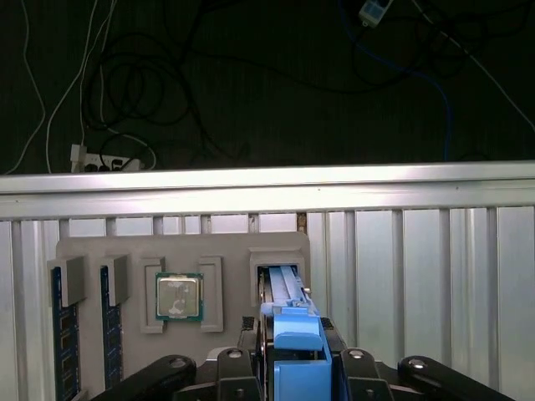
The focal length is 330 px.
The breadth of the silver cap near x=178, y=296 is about 3.6cm.
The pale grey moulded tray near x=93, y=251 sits 26.7cm from the camera.
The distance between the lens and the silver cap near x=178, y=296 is 25.5cm.
